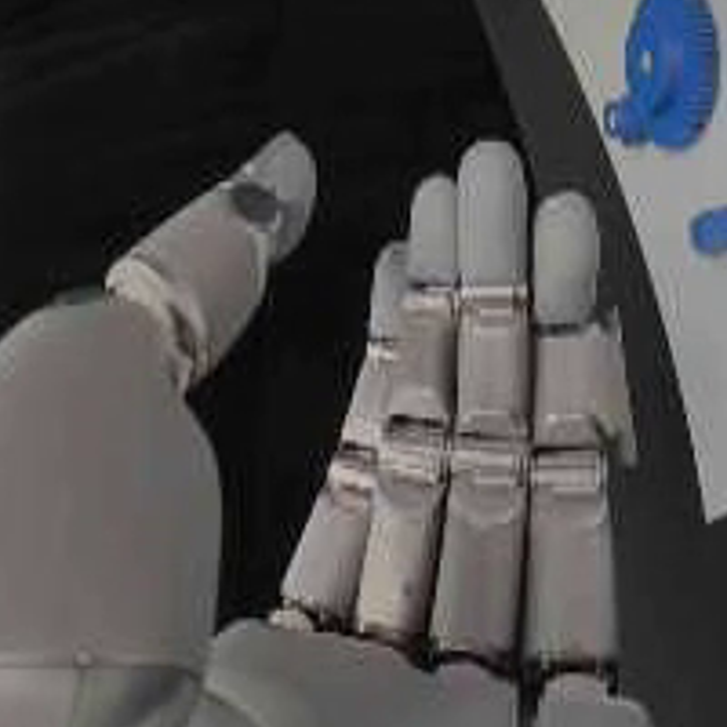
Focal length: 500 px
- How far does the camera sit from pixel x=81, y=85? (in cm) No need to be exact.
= 97
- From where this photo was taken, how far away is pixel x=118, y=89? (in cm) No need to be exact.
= 94
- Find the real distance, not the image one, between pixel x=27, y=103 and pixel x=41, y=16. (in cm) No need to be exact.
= 36
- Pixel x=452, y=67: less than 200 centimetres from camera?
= yes
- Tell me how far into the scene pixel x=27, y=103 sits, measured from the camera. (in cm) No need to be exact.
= 97
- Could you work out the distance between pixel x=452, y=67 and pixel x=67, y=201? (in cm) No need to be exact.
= 79
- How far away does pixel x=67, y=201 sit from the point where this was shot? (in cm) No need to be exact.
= 84
